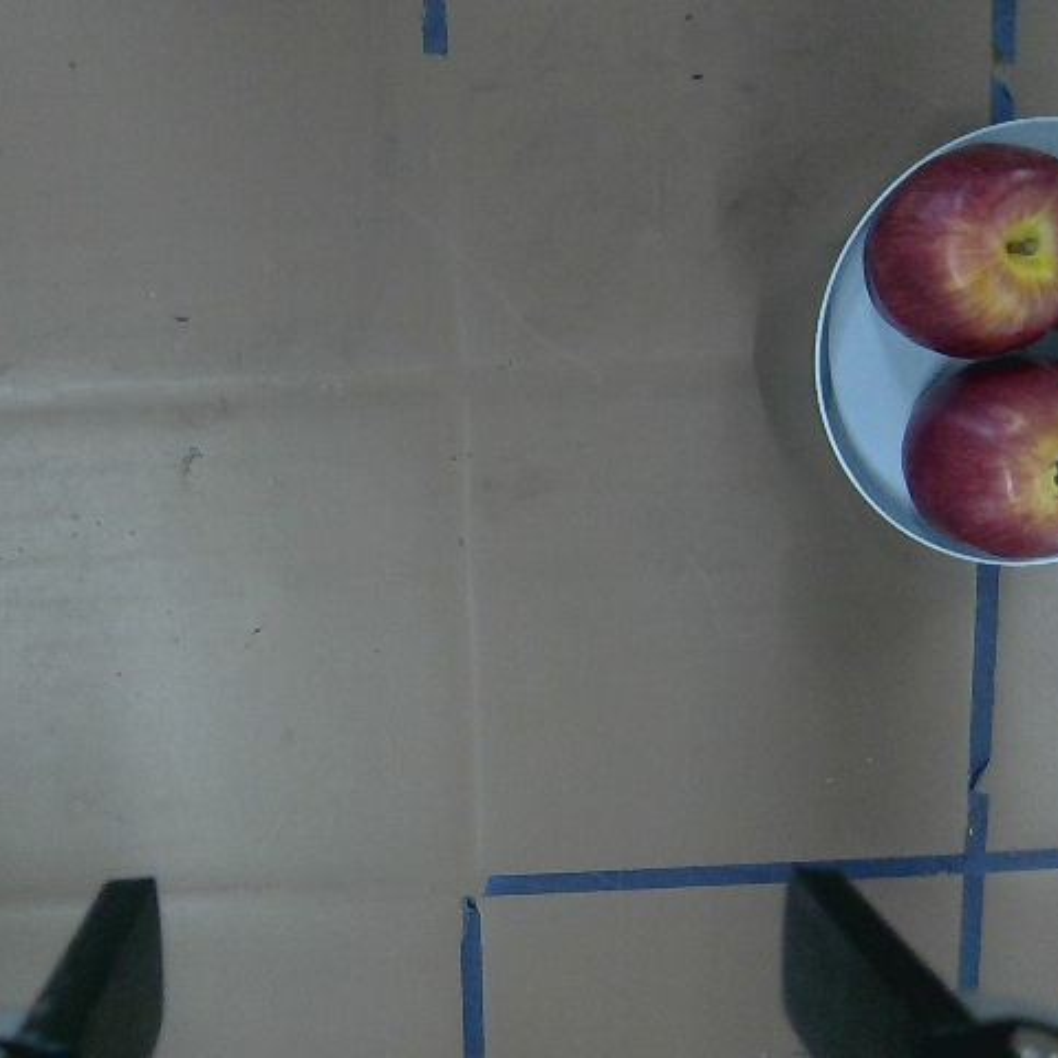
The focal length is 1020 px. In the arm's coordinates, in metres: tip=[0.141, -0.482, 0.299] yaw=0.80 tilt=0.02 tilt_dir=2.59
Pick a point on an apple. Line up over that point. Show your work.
Apple: pixel (981, 241)
Going straight down, the gripper lands at: (425, 601)
Gap right in the picture ≈ 0.201 m
Gap up in the picture ≈ 0.138 m
Picture right, in the arm's axes = (cos(yaw), sin(yaw)) = (cos(0.80), sin(0.80)) = (0.697, 0.717)
Picture up, in the arm's axes = (-sin(yaw), cos(yaw)) = (-0.717, 0.697)
Move = gap right × picture right + gap up × picture up = 0.201 × (0.697, 0.717) + 0.138 × (-0.717, 0.697) = (0.041, 0.240) m
New position = tip + move = (0.141, -0.482) + (0.041, 0.240) = (0.182, -0.242) m
Length of the move = √(0.041² + 0.240²) = 0.243 m
Lined up before the move (within 0.02 m)? 0.243 ≥ 0.02, so no
